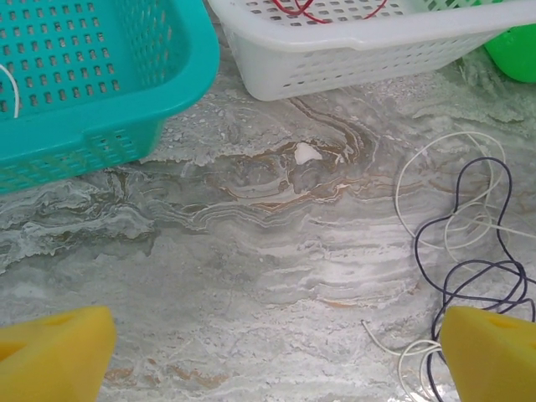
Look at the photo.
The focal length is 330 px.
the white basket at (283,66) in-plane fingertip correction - 0.1in right, 2.4in up
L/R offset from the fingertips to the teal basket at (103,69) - 5.0in left
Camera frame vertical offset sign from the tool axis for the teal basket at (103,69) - up
